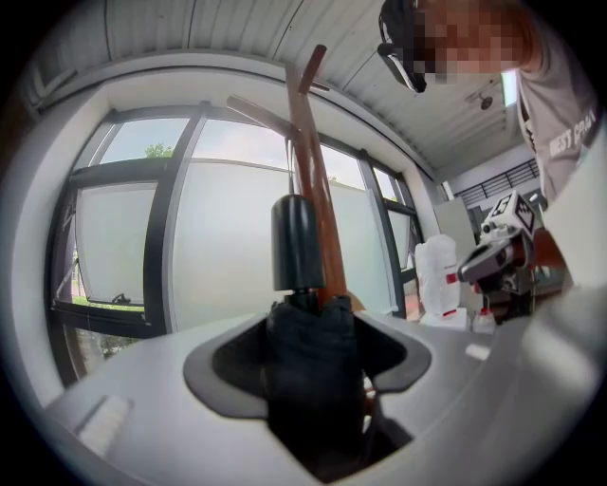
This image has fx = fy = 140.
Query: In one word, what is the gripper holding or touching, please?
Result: Umbrella
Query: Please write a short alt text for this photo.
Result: Wrist-camera view of a folded black umbrella by a wooden stand in a bright room.
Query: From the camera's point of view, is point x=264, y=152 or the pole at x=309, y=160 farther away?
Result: point x=264, y=152
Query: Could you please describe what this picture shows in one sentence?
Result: A fisheye view shows a black folded umbrella at a gripper's jaws in front of a brown wooden stand with pegs, with large windows behind and a person in a cap at the upper right.
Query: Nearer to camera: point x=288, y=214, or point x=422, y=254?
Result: point x=288, y=214
